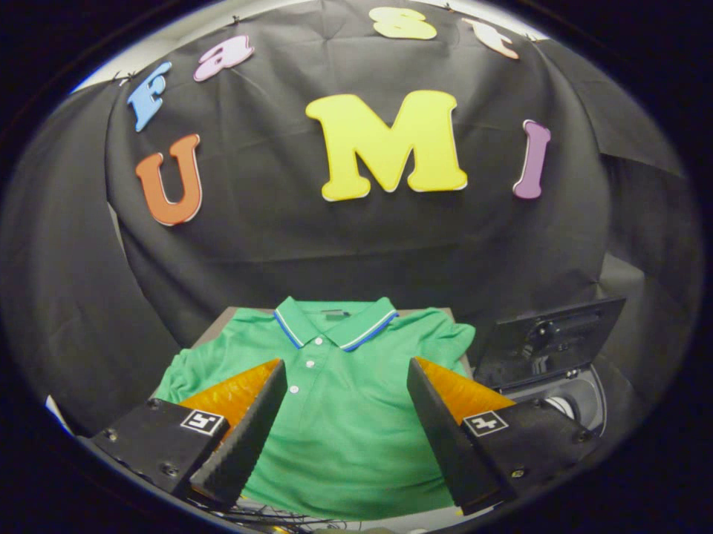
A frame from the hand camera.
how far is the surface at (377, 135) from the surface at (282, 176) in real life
Around 259 millimetres, point to point.

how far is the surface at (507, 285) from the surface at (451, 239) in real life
Around 285 millimetres, point to point.

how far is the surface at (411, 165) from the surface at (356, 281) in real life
Around 387 millimetres, point to point.

